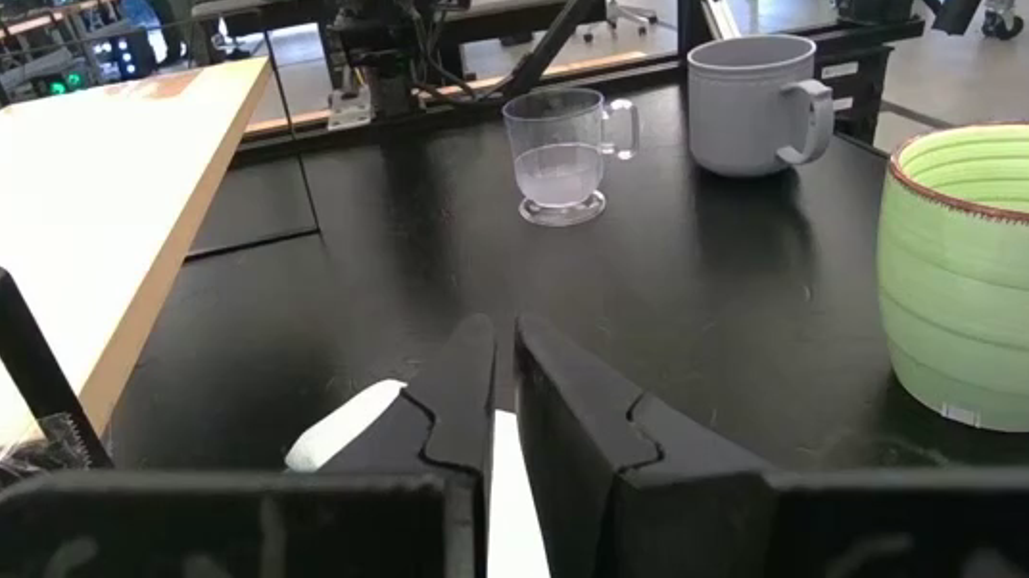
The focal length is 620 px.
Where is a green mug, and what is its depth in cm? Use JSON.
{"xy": [972, 271], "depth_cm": 21.3}
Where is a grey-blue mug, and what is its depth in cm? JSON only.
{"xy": [759, 104], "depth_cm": 43.3}
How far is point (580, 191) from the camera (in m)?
0.46
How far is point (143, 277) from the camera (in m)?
0.17
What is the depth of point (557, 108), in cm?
47.9
